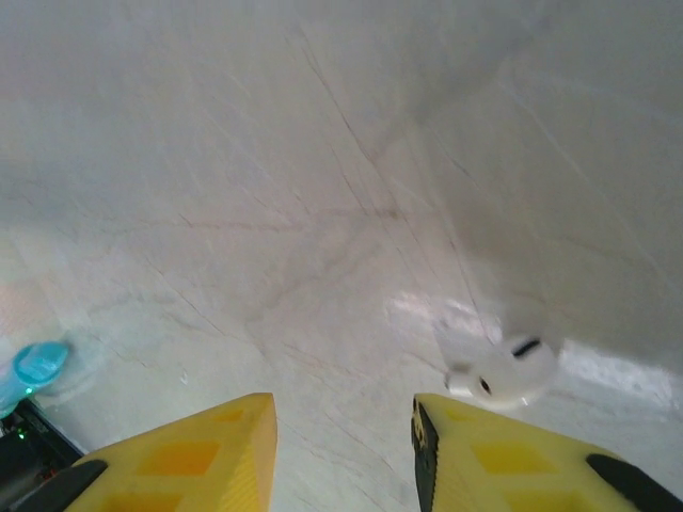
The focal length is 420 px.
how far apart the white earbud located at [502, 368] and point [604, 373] about 24 mm
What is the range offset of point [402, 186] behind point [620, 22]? about 36 mm
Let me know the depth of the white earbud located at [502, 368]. about 116 mm
